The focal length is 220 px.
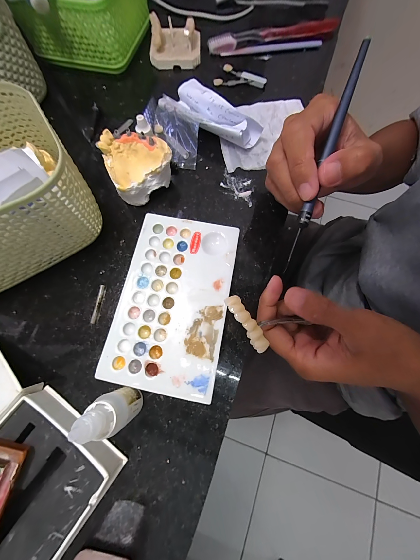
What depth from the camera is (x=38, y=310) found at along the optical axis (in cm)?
19.8

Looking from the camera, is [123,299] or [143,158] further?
[143,158]

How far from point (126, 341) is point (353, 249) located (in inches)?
15.40

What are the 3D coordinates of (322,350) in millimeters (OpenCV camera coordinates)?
(82, 51, 159)

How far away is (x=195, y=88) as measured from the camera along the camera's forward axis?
0.789 feet

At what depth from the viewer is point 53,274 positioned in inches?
8.18

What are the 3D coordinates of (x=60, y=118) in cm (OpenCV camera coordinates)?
(-20.9, -22.6, 30.4)

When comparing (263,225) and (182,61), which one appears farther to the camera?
(182,61)

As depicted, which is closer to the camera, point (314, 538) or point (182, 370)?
point (182, 370)

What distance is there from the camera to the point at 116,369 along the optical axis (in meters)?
0.175

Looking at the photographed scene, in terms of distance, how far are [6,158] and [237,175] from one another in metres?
0.195

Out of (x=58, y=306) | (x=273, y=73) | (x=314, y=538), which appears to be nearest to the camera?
(x=58, y=306)

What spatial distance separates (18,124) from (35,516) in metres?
0.294

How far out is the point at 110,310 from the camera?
19.8 centimetres

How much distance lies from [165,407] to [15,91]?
0.891 ft

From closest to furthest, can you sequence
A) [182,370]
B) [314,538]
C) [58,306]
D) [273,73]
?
[182,370]
[58,306]
[273,73]
[314,538]

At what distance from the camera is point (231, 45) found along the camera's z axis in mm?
297

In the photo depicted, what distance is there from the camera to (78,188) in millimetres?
166

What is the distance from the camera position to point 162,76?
11.76 inches

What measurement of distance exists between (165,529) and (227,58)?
51.0 centimetres

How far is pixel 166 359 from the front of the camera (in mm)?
175

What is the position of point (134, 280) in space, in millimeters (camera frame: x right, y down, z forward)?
(-68, 0, 195)

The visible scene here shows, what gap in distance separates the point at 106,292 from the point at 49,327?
0.056 m
